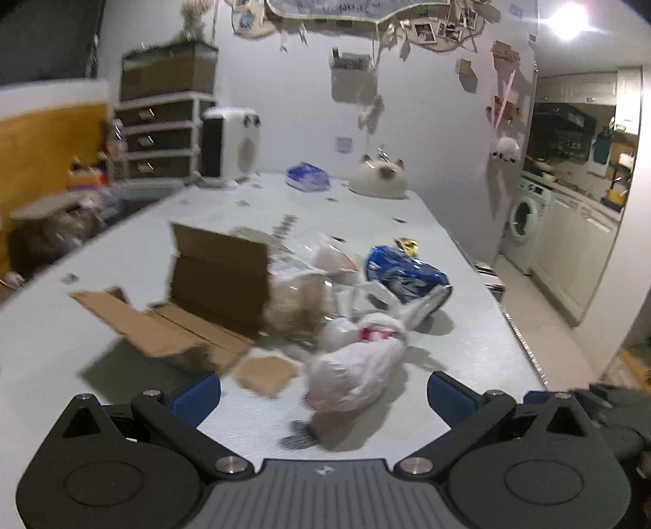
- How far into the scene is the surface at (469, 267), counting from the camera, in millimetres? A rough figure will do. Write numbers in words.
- five hundred eighteen millimetres
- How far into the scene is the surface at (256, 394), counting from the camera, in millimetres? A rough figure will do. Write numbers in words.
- two hundred thirty-two millimetres
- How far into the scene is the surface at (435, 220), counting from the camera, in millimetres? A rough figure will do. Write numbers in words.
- seven hundred sixty-two millimetres
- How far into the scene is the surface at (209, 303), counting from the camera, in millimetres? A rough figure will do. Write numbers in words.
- three hundred thirteen millimetres
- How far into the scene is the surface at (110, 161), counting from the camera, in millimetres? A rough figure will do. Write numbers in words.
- eight hundred twenty-nine millimetres
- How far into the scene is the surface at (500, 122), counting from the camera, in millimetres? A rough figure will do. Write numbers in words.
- nine hundred twelve millimetres
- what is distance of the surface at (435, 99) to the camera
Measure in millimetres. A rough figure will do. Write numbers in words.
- nine hundred thirty-three millimetres
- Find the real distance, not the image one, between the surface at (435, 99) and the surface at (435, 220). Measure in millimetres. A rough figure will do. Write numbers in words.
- five hundred five millimetres
